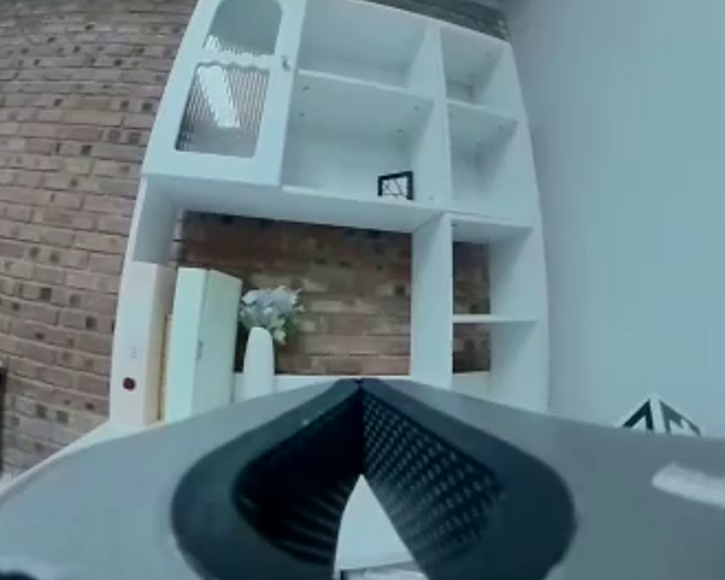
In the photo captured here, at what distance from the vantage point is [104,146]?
0.815 metres

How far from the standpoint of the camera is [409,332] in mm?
1047

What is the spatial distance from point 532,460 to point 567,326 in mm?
1316

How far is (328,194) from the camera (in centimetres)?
69.9

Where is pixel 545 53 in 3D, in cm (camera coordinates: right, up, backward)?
(83.4, 100.0, -112.3)

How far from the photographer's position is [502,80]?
3.033 ft

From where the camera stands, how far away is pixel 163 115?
1.931ft

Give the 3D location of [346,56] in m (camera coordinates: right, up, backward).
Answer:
(-0.051, 0.799, -0.956)

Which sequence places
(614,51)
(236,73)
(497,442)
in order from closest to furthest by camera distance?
(497,442)
(236,73)
(614,51)

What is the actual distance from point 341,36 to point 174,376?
1070mm

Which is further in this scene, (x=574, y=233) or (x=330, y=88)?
(x=574, y=233)

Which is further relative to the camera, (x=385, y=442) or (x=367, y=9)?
(x=367, y=9)

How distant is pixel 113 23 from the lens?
31.67 inches

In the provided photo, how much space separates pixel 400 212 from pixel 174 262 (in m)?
0.651

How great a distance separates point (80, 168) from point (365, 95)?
92.2 centimetres

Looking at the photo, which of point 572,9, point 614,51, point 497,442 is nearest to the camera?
point 497,442

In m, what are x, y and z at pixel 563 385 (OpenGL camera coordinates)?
(0.750, -0.382, -1.166)

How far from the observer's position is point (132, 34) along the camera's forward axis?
82.8 centimetres

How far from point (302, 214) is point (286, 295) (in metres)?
0.215

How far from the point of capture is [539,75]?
3.863ft

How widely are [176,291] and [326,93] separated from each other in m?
0.618

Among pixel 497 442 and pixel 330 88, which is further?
pixel 330 88

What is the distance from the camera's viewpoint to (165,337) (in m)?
0.606
